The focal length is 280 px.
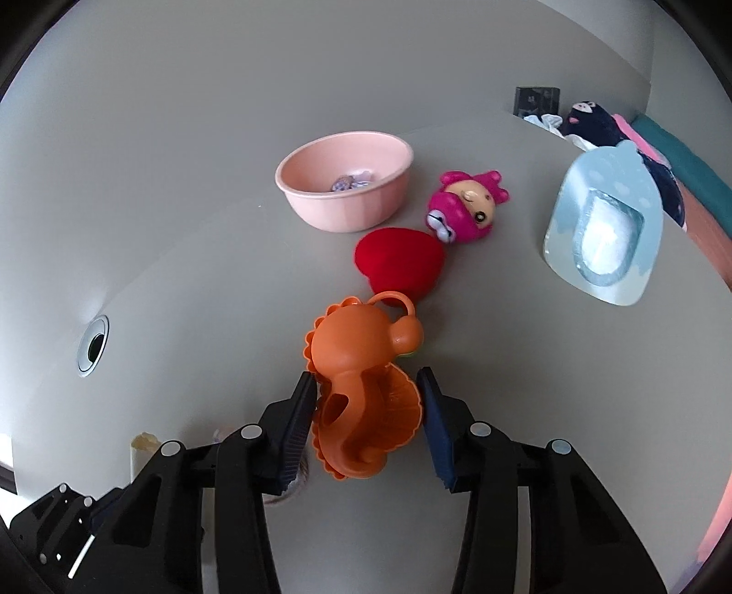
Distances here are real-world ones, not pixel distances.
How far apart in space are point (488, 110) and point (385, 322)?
0.376 m

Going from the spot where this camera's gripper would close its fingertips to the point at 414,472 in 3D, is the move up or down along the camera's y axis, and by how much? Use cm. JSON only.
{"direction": "down", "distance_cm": 3.4}

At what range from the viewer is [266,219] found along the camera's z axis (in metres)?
0.207

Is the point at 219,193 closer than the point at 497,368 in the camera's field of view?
No

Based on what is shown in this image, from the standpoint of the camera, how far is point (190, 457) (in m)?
0.065

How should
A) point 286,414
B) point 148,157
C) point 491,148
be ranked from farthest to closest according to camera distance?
point 491,148, point 148,157, point 286,414

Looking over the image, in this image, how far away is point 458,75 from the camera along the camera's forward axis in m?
0.234

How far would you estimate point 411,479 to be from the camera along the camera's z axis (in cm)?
10.3

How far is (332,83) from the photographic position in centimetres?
18.9

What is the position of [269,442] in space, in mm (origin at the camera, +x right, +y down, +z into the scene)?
(-29, 40, 73)

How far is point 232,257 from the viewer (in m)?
0.188

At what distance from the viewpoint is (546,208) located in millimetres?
177

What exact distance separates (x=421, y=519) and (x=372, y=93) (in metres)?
0.321

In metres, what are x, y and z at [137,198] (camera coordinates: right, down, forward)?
(-0.187, -0.089, 0.160)

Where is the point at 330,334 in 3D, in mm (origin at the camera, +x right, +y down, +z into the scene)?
(-14, 11, 113)

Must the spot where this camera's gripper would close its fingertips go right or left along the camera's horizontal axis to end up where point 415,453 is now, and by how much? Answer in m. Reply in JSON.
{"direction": "right", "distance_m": 0.020}

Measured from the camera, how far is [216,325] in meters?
0.158

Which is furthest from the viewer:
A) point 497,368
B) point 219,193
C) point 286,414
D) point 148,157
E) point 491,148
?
point 491,148

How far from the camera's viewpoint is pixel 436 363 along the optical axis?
129mm

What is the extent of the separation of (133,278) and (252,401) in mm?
194

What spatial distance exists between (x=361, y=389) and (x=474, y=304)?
80 mm

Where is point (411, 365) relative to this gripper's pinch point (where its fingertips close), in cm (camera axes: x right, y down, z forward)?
(2.1, -0.9, 0.1)

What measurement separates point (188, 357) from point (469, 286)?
0.569 ft

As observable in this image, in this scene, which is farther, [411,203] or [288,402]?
[411,203]

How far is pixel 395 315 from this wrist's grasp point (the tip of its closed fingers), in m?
0.037

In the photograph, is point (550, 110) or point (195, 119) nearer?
point (195, 119)

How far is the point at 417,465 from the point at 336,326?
0.229ft
